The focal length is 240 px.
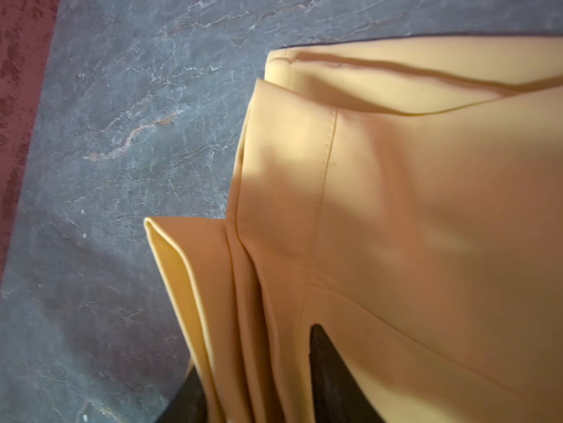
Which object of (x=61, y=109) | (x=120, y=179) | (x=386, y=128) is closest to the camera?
(x=386, y=128)

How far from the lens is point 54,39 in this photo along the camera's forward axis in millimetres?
374

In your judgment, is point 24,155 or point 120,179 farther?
point 24,155

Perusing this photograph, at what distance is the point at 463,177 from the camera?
0.111 m

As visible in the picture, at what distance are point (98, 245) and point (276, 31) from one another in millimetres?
275

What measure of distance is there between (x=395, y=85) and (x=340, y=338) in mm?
126

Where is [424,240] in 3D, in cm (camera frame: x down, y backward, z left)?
(1.3, -11.7, -6.6)

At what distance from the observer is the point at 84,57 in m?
0.313

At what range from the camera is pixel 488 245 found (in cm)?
10.7

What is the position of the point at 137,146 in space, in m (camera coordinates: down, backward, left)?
(-0.065, -0.240, 0.153)

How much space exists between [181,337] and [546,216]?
0.740ft

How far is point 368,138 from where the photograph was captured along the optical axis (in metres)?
0.126

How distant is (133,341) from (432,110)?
0.284 meters

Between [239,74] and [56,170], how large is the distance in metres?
0.333

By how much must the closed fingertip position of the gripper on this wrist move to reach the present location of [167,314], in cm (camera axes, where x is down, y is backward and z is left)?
(3.4, -10.5, 9.1)

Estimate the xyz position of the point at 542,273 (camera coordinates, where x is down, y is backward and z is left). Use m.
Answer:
(0.022, -0.100, -0.101)

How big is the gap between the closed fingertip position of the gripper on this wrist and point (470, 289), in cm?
9.2

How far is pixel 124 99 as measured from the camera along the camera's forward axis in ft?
0.847

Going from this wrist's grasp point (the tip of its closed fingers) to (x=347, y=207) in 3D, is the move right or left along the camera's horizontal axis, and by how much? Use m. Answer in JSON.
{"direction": "right", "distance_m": 0.043}

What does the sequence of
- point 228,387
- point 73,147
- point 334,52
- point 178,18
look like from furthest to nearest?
point 73,147 → point 178,18 → point 334,52 → point 228,387

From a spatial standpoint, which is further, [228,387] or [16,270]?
[16,270]

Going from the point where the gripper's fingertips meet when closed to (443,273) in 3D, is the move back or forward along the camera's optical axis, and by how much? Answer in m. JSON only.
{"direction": "forward", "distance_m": 0.019}

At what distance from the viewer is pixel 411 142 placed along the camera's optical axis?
0.393 ft

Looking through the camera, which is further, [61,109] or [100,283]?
[61,109]

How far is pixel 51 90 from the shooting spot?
362 millimetres

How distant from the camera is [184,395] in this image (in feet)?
0.204

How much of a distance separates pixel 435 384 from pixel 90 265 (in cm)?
32.7
